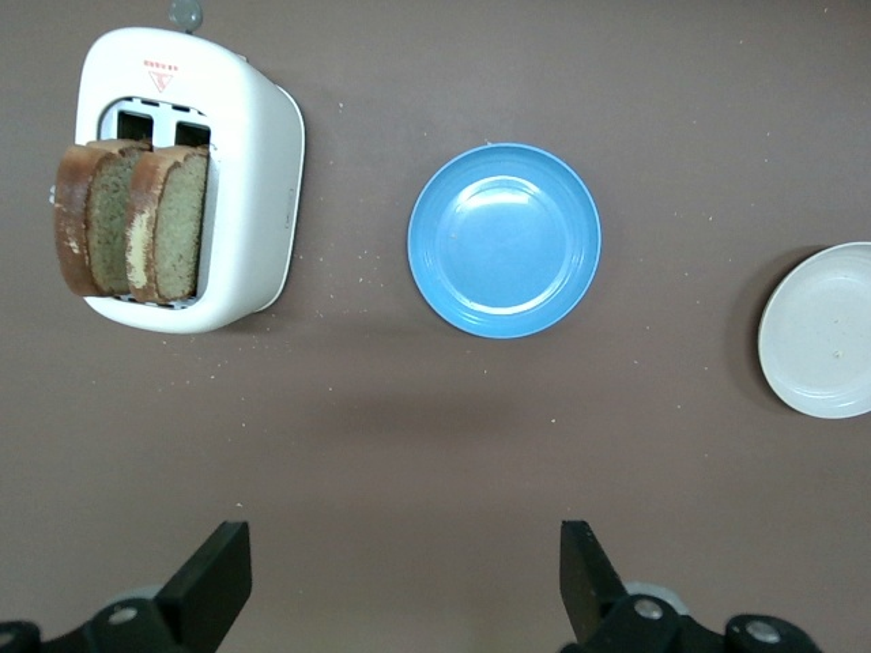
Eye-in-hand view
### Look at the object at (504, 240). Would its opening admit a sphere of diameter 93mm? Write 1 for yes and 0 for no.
1

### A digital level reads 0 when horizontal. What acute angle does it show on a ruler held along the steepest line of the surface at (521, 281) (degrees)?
4°

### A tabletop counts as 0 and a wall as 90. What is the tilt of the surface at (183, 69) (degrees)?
4°

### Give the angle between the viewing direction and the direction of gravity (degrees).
12°

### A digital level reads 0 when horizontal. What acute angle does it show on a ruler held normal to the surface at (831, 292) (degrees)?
89°

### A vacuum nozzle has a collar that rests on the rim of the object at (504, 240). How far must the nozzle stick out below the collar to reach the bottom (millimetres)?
18mm

